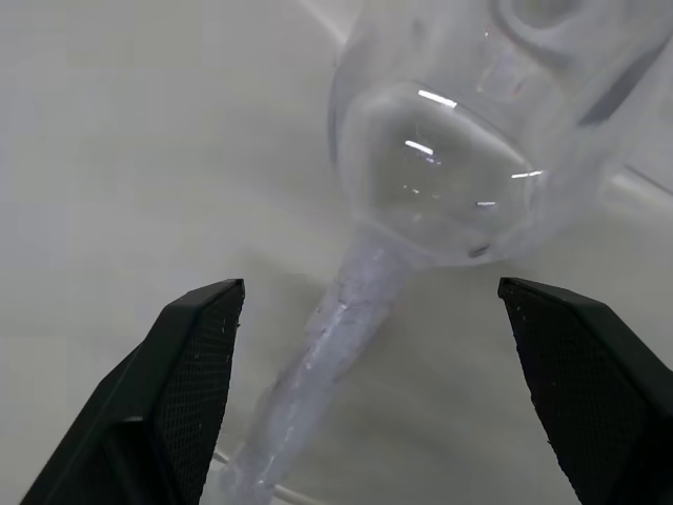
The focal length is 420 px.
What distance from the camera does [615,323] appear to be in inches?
2.82

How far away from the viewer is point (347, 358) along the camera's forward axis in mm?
109

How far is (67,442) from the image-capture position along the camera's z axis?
0.187ft

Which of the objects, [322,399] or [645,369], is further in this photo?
[322,399]

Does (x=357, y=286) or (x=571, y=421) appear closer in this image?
(x=571, y=421)

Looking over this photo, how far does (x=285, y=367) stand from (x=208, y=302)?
0.130ft

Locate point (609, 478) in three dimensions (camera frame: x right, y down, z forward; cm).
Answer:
(4.3, 3.5, 6.4)

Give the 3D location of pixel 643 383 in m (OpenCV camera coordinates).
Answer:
(0.045, 0.019, 0.060)

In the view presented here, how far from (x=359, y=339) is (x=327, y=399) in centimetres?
1.8

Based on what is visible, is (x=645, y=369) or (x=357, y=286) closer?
(x=645, y=369)

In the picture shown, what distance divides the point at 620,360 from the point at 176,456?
70mm

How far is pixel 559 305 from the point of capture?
78 millimetres

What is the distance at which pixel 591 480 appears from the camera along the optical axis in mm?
68

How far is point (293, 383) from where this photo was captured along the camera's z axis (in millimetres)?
110

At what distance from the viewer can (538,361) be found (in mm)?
85

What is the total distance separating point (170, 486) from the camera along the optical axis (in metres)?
0.062
